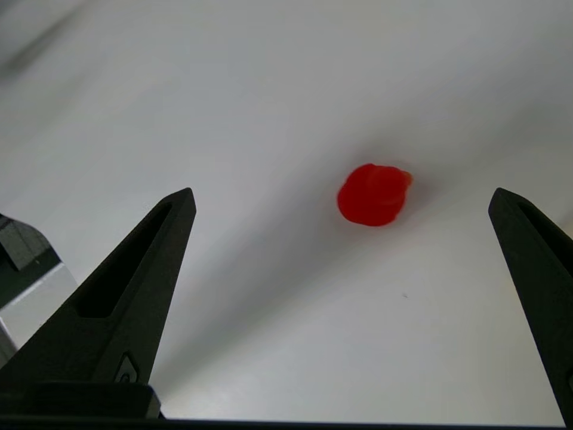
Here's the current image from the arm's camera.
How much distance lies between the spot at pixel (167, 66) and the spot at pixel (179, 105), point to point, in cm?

4.2 centimetres

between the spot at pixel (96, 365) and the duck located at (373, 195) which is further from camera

the duck located at (373, 195)

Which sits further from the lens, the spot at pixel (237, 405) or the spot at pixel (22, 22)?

the spot at pixel (22, 22)

